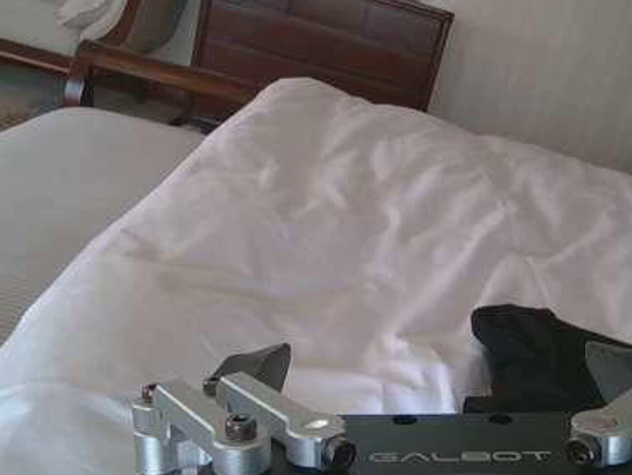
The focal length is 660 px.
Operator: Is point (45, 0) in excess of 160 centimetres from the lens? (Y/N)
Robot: Y
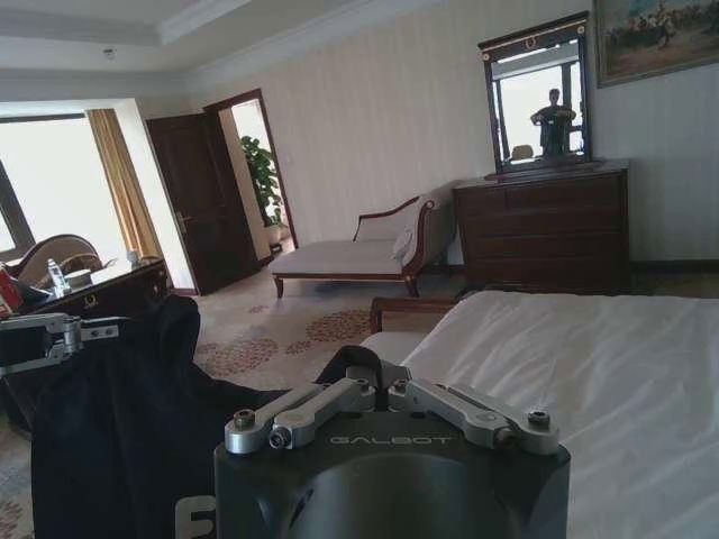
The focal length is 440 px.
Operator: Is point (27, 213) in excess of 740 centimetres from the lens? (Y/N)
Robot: N
